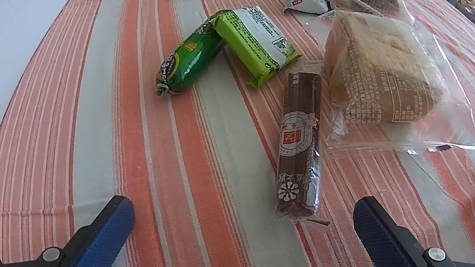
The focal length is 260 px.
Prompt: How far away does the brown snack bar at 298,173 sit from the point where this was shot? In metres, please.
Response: 0.11 m

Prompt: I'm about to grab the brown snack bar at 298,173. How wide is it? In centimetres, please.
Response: 2 cm

